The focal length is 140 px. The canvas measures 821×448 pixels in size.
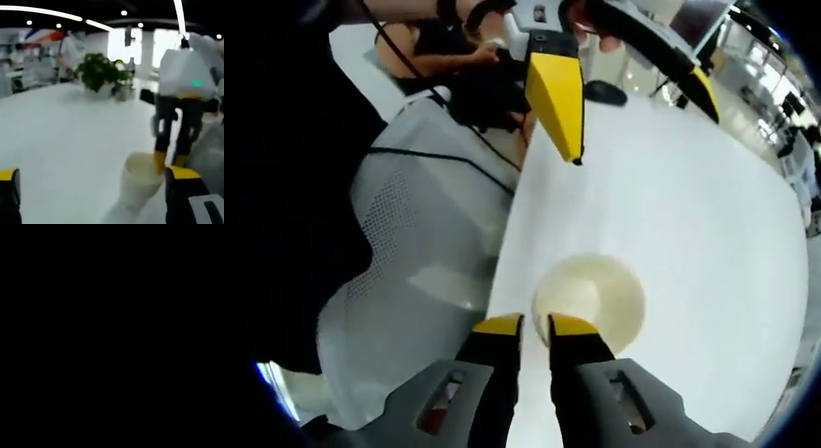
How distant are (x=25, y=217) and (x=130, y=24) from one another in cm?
596.9

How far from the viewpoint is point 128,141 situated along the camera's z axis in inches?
18.78

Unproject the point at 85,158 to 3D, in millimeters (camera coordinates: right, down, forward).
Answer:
(-73, 136, 374)

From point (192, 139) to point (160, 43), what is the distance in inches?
212.23

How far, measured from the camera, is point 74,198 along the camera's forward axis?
0.245 m

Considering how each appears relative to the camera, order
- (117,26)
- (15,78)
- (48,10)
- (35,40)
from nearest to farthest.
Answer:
(15,78) → (48,10) → (35,40) → (117,26)

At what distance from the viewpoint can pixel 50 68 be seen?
2414mm

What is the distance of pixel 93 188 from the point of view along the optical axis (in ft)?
0.916

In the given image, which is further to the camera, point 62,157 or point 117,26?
point 117,26

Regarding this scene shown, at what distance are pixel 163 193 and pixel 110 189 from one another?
0.433 feet

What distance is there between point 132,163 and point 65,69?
60.28 inches

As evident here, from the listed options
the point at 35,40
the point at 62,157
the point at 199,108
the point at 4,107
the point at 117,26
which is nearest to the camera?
the point at 199,108

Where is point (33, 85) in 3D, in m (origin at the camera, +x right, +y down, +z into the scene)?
(-1.527, -0.530, 2.344)

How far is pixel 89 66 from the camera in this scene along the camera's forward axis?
82.2cm

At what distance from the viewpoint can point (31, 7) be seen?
2.270 metres

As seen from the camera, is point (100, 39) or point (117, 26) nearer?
point (117, 26)

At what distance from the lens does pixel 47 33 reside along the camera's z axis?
4.355 metres

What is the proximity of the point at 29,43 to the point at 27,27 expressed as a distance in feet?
2.151

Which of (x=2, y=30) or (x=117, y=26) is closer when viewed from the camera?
(x=2, y=30)

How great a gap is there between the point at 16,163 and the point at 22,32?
532.3 centimetres

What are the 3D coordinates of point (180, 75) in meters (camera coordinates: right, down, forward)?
(0.071, -0.036, 0.123)

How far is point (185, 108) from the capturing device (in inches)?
7.21

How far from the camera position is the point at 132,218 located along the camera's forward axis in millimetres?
212
